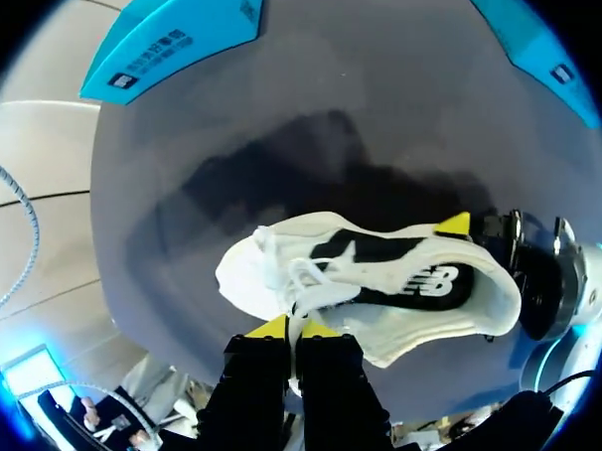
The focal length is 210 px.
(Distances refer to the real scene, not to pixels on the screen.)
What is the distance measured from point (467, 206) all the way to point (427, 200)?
5.4 centimetres

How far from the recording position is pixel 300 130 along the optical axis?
21.9 centimetres

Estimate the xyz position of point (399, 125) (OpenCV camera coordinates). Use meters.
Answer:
(0.107, -0.108, 0.191)

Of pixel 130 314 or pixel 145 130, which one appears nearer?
pixel 145 130

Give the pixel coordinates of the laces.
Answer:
(296, 274)

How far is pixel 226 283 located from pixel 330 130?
19.6cm

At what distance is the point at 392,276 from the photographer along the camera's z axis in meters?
0.123

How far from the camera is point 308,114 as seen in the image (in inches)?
8.44

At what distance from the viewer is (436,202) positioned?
0.191 m

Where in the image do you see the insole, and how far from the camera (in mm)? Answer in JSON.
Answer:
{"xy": [437, 286], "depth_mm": 164}

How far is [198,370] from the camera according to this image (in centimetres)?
32.9

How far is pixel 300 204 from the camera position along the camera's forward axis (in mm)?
230

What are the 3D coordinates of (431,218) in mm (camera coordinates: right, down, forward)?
(140, -9, 195)

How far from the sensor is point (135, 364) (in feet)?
2.776

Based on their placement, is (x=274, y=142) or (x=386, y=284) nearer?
(x=386, y=284)

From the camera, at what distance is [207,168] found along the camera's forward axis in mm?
256

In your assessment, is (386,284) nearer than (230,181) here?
Yes

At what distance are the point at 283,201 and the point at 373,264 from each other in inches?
5.19

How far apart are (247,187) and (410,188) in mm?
185
